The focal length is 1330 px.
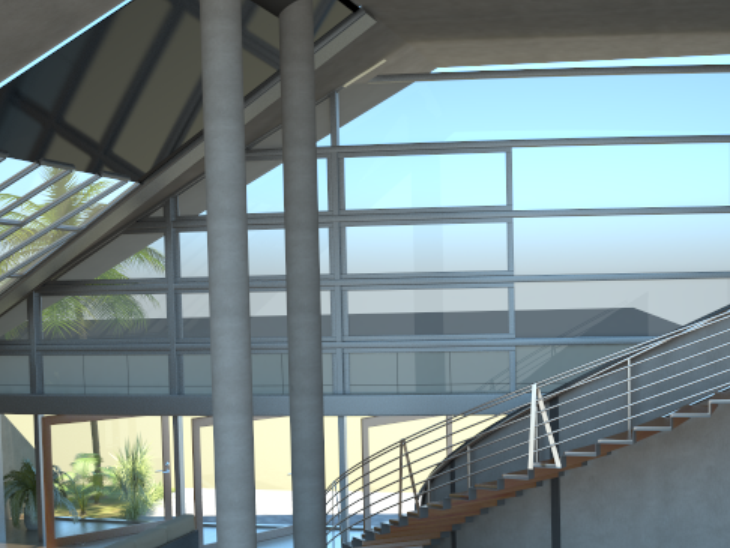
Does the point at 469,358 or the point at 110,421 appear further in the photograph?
the point at 110,421

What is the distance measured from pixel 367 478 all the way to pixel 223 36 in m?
7.66

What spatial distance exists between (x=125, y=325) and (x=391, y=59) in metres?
5.53

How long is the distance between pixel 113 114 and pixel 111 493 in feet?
24.8

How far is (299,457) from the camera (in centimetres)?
1493

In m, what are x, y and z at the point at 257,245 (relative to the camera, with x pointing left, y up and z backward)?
(1.52, 0.40, -19.36)

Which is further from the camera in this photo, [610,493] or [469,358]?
[469,358]

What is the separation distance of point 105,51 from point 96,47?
22 centimetres

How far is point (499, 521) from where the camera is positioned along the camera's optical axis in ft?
46.8

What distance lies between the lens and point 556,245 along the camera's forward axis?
1838 centimetres

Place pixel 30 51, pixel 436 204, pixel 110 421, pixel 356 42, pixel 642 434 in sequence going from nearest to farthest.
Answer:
pixel 642 434 → pixel 30 51 → pixel 356 42 → pixel 436 204 → pixel 110 421

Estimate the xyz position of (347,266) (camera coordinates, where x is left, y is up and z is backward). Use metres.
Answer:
(0.24, 0.10, -18.98)

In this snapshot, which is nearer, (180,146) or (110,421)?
(180,146)

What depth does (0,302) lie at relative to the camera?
20.0 m

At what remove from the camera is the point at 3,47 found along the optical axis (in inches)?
496

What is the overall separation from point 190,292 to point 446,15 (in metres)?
5.70

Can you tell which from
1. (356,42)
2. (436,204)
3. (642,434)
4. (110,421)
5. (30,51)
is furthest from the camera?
(110,421)

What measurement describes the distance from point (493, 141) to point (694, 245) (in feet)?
10.2

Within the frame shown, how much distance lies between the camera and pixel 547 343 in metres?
18.3

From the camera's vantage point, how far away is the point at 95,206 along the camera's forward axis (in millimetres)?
18305

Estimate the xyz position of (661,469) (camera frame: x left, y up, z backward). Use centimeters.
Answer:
(-296, -194, -1301)

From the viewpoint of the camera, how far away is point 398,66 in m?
19.5

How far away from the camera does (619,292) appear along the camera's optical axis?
18.3 m
